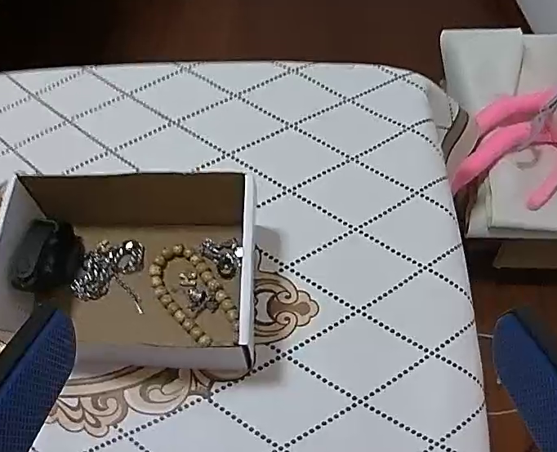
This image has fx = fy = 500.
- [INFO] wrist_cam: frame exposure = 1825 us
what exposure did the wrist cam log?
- The wrist cam logged an exposure of 1825 us.
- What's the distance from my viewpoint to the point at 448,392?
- 0.327m
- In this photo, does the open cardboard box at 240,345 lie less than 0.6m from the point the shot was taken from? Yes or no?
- Yes
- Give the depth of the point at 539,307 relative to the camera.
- 0.788m
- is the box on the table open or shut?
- The box is open at the top.
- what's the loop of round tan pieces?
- a beaded necklace or bracelet
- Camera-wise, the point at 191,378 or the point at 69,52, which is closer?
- The point at 191,378
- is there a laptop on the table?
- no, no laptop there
